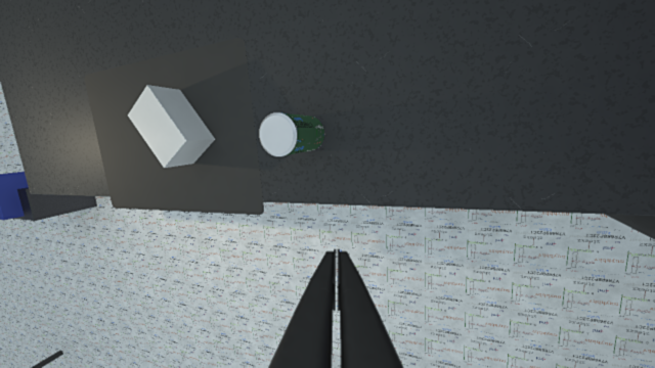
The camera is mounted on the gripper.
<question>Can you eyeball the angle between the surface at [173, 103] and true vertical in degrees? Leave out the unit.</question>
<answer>0</answer>
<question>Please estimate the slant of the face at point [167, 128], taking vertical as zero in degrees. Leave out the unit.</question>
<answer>90</answer>
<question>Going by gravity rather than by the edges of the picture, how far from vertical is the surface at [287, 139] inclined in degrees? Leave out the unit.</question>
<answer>89</answer>
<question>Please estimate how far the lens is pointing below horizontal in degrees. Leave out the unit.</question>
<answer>66</answer>
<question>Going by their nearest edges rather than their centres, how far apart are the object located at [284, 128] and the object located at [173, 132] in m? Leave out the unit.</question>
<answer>0.199</answer>
